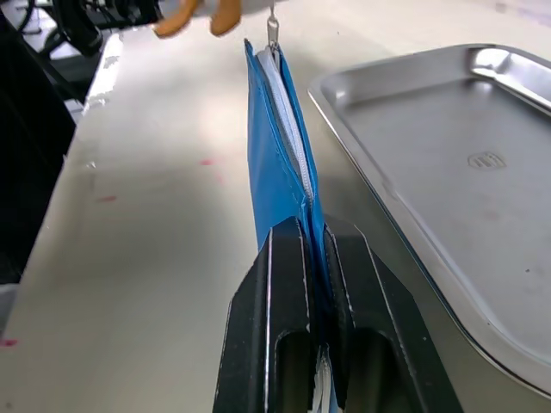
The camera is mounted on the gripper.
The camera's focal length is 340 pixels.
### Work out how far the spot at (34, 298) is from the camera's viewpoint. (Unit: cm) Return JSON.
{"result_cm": 19.4}

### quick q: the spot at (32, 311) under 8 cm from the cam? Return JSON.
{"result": false}

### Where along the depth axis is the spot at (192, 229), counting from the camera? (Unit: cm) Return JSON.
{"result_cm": 21.6}

